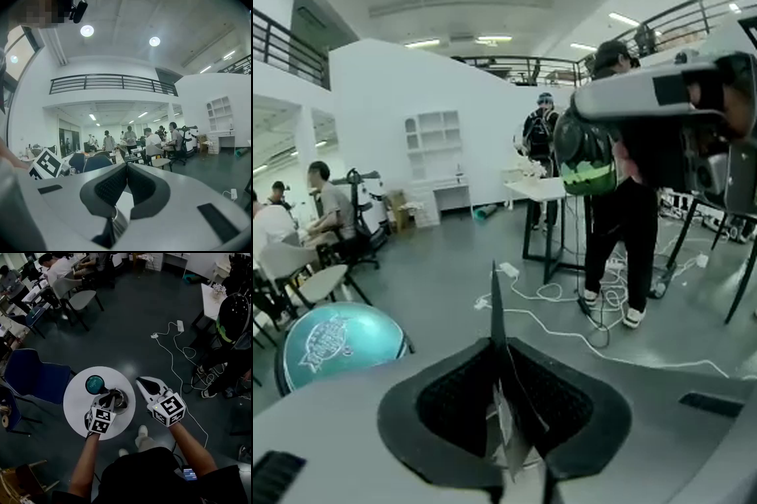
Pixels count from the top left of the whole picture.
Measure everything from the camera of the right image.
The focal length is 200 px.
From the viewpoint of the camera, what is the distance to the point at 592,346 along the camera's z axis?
1.131m

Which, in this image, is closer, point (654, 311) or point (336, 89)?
point (654, 311)

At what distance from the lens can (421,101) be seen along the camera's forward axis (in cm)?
295.8

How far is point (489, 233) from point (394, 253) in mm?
1409

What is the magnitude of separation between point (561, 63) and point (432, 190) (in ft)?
18.539

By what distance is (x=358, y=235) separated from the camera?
6.632 ft

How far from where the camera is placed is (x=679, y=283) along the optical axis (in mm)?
1438

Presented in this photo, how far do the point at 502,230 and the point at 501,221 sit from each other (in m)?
0.424

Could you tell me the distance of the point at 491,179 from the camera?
396.5cm

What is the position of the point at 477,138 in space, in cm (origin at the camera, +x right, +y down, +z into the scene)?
(-53.3, -222.9, 355.0)

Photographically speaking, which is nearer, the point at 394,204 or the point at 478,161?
the point at 394,204

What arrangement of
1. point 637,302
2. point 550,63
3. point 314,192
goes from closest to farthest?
point 637,302 → point 314,192 → point 550,63

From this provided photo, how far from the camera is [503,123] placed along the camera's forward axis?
3.614 m

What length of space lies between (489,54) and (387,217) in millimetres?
5228

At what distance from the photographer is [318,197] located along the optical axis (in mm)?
2030

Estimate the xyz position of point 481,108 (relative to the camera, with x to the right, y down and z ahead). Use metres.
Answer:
(-0.445, -2.807, 3.340)

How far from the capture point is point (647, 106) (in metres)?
0.140

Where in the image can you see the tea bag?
(508, 427)
